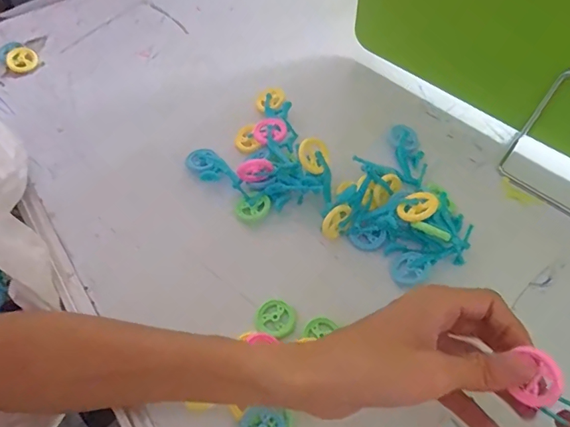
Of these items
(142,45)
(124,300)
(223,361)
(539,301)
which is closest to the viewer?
(223,361)

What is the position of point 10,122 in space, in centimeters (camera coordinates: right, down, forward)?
(-26.8, -8.9, 43.8)

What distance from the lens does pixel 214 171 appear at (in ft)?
1.284

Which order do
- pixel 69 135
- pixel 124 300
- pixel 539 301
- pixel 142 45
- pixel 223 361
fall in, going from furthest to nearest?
pixel 142 45 → pixel 69 135 → pixel 124 300 → pixel 539 301 → pixel 223 361

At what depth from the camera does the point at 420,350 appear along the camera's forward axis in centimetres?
22.7

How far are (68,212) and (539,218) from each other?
399mm

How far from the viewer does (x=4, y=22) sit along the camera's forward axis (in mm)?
523

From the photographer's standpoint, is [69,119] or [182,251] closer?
[182,251]

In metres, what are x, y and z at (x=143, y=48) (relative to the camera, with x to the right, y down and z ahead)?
(-0.153, -0.180, 0.486)

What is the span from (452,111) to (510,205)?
4.37 inches

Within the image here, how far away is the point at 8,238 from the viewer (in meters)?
0.333

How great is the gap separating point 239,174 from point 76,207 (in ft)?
0.490

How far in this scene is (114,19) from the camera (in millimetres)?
516

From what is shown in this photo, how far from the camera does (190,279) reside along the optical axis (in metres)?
0.412

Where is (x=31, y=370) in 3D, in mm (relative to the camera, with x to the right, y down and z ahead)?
(-156, 97, 276)

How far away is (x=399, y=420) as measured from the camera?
0.982 ft

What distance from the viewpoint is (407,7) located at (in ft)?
1.432

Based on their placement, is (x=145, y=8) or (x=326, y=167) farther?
(x=145, y=8)

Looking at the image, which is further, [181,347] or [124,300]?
[124,300]

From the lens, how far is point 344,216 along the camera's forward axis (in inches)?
14.15

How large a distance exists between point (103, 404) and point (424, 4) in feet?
1.437

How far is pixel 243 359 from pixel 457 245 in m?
0.194

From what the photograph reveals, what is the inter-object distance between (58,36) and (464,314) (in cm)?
50.6
